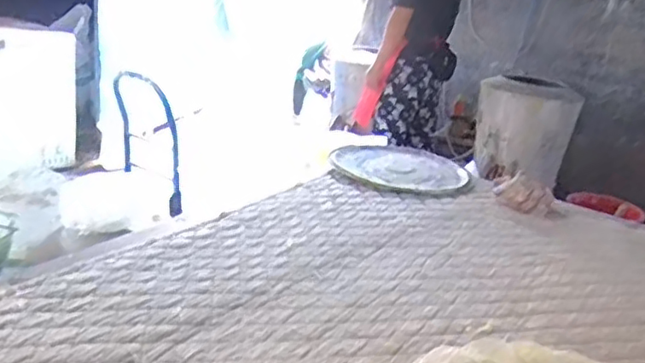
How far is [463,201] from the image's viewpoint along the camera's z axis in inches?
56.11

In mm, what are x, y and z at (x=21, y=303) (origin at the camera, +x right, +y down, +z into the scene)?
(-420, 171, 889)

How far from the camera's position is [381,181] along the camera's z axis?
4.843 ft

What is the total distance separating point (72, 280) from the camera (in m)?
0.961

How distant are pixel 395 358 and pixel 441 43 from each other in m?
1.932

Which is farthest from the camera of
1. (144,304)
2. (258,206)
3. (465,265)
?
(258,206)

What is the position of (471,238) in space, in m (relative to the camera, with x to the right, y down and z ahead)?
(0.290, 0.111, 1.241)

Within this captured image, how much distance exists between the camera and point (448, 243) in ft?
3.985

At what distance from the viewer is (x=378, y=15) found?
280.5 cm

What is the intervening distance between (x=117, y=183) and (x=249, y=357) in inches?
74.81

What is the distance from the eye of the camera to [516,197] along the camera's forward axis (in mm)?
1413

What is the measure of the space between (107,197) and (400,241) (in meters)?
1.681

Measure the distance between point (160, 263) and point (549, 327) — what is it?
620 millimetres

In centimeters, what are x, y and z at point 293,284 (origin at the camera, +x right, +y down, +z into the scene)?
(-4.6, 16.6, 102.9)

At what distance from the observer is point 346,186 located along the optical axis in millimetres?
1409

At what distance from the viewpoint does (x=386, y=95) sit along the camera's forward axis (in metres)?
2.593

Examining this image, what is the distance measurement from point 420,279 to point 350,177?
1.376 ft

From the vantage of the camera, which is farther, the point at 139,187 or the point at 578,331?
the point at 139,187

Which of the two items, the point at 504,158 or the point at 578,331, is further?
the point at 504,158

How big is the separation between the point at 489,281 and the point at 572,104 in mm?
1622

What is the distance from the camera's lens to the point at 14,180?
143.3 cm

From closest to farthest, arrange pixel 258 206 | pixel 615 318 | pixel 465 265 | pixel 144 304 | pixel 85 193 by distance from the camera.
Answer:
pixel 144 304
pixel 615 318
pixel 465 265
pixel 258 206
pixel 85 193

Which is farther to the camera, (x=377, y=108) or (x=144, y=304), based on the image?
(x=377, y=108)
